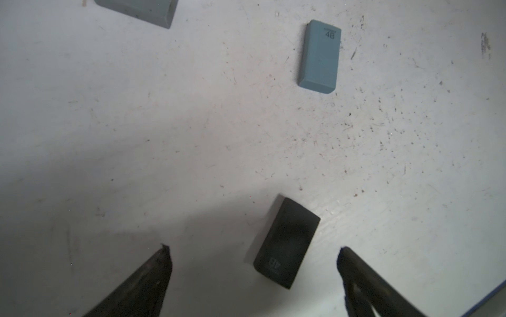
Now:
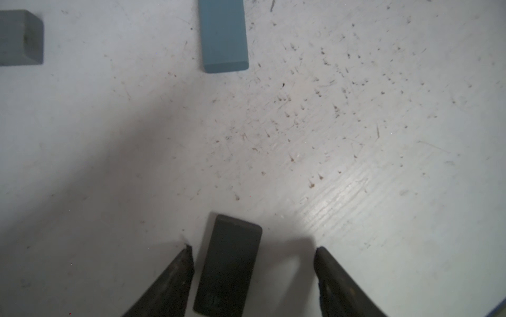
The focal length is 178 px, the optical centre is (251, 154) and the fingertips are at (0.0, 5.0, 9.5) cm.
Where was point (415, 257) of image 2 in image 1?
[414, 269]
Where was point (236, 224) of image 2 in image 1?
[301, 209]
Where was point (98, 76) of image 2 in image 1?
[213, 56]
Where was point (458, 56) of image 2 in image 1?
[459, 134]
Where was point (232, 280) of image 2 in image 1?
[291, 252]
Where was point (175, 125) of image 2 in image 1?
[266, 117]
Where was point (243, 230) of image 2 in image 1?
[306, 215]
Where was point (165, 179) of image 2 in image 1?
[248, 157]
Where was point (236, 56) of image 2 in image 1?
[328, 82]
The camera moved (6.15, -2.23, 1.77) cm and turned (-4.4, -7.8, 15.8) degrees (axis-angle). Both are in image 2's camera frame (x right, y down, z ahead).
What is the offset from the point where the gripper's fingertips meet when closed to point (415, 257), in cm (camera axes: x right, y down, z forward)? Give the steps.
Same point in image 1: (414, 269)
Lens distortion: small
Without the rotation = (414, 269) rotated by (4.4, 7.8, -15.8) degrees = (485, 210)
Shift in x = 485 - 415 = 70 px
Pixels from centre = 485 - 251 = 234 px
Depth = (focal length * move right - pixels from centre * move ahead) / shift = (178 * 6.15 - 234 * 1.77) / 70 = (1094.7 - 414.18) / 70 = 680.52 / 70 = 9.7 cm
Right of the camera: about 8.9 cm
Down from the camera: about 5.2 cm
From the fingertips = (right, down, depth) - fingertips = (8.9, 5.2, 9.7) - (0.0, 5.0, 9.5) = (8.9, 0.2, 0.2) cm
Would closing now pinch that exact spot? no
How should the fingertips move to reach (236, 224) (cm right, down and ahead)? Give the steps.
Same point in image 1: (301, 209)
Lens distortion: small
Without the rotation = (301, 209) rotated by (4.4, 7.8, -15.8) degrees = (339, 178)
Shift in x = 339 - 236 = 103 px
Pixels from centre = 339 - 251 = 88 px
Depth = (focal length * move right - pixels from centre * move ahead) / shift = (178 * 6.15 - 88 * 1.77) / 103 = (1094.7 - 155.76) / 103 = 938.94 / 103 = 9.1 cm
Right of the camera: about -0.8 cm
Down from the camera: about 3.3 cm
From the fingertips = (right, down, depth) - fingertips = (-0.8, 3.3, 9.1) - (0.0, 5.0, 9.5) = (-0.8, -1.7, -0.4) cm
Would closing now pinch that exact spot? maybe
